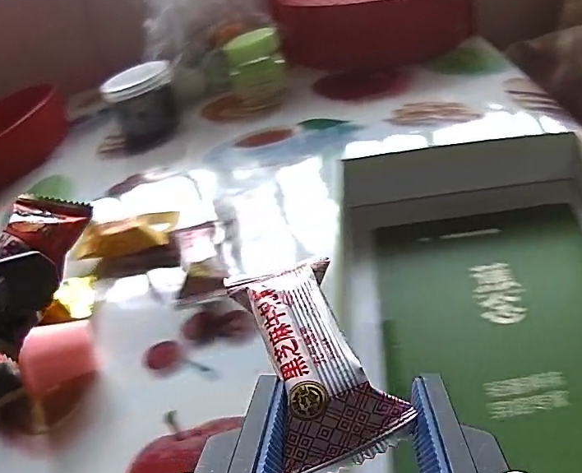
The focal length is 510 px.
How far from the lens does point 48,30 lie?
0.66 metres

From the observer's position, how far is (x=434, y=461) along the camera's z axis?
8.6 centimetres

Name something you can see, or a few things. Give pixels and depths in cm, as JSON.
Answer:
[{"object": "white wrapped bar", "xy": [322, 357], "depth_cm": 11.9}]

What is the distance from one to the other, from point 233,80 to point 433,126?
8.10 inches

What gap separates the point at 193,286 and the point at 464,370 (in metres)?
0.14

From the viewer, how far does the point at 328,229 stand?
30.1 centimetres

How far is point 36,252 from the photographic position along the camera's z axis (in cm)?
14.8

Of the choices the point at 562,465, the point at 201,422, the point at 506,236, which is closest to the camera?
the point at 562,465

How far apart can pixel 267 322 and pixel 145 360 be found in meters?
0.15

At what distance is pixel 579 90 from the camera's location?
1.855 feet

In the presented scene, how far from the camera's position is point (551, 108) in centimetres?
35.5

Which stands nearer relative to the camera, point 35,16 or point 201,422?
point 201,422

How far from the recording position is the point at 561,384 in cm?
18.1

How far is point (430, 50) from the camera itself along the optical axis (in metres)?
0.48

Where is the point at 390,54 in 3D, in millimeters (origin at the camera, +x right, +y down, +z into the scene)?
(97, -184, 480)

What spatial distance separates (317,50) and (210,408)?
1.298 ft

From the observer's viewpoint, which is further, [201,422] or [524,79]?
[524,79]

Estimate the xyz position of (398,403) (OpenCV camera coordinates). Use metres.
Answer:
(0.024, 0.039, 0.110)
